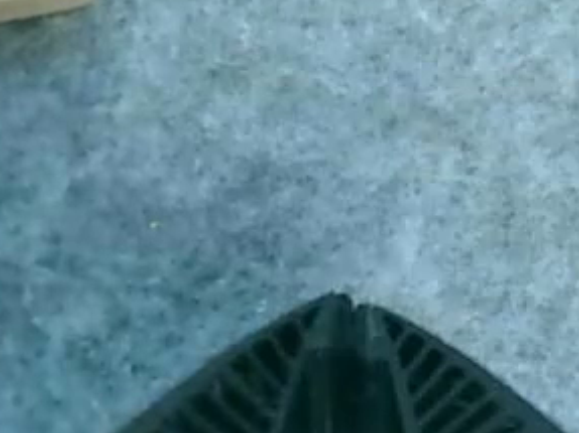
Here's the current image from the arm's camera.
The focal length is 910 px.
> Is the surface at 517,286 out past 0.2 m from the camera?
No.
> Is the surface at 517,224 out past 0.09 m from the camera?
Yes.
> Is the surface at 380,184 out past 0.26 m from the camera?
No.
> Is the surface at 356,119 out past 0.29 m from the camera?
No.
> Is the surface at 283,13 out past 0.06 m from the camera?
Yes.
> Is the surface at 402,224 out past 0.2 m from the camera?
No.
